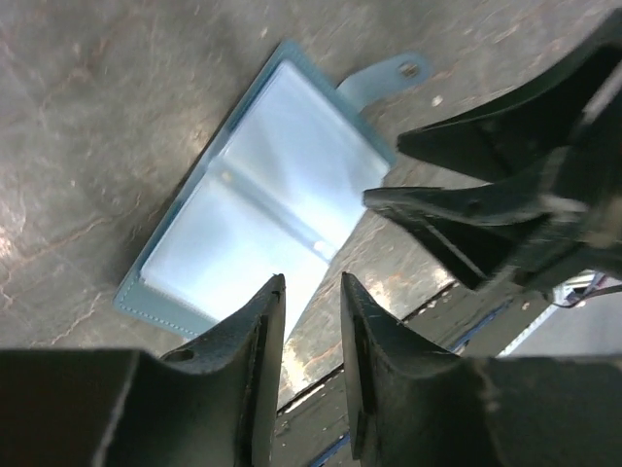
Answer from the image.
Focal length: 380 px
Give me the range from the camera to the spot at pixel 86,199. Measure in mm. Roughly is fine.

approximately 167 millimeters

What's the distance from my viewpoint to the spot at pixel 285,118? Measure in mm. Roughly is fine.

approximately 200 millimeters

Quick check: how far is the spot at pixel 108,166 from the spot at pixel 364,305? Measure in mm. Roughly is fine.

approximately 133 millimeters

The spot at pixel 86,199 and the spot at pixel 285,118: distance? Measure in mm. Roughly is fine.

approximately 102 millimeters

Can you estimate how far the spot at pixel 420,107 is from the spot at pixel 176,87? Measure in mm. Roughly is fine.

approximately 162 millimeters

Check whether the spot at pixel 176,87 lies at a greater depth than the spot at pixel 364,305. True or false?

true

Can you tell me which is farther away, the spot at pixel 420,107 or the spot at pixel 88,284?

the spot at pixel 420,107

